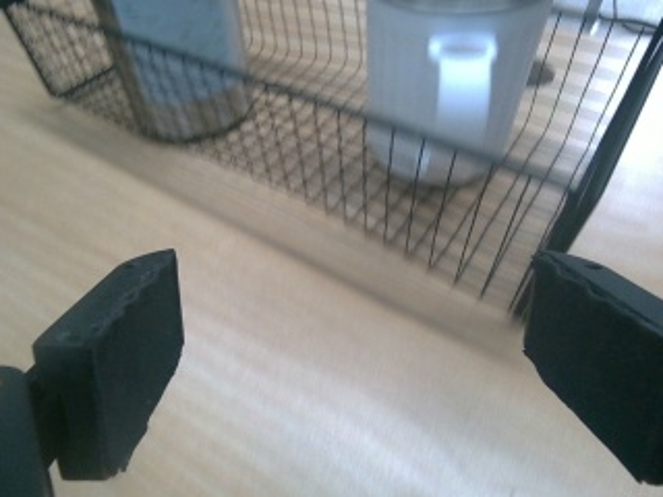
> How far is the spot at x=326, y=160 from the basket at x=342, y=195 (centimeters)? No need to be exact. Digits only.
3
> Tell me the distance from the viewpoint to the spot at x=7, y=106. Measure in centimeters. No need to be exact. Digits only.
35
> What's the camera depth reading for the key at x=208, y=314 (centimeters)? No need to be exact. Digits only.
not in view
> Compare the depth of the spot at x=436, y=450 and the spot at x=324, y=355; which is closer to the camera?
spot at x=436, y=450
